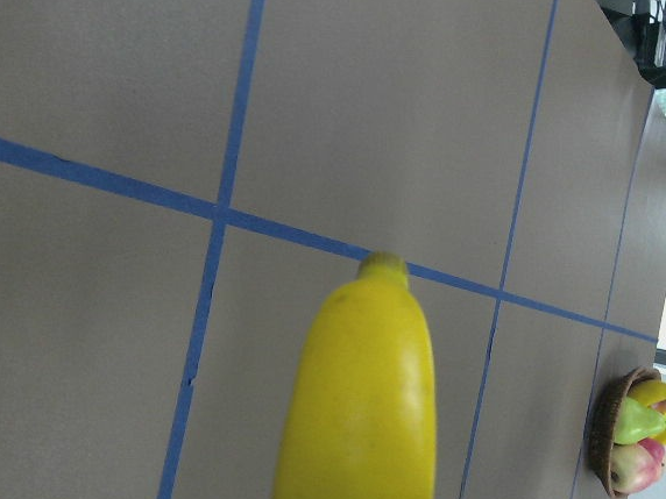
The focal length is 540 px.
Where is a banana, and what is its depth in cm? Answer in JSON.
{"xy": [356, 455], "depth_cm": 11.2}
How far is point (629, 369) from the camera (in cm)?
102.8
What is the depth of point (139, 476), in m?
0.315
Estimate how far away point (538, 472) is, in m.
0.762
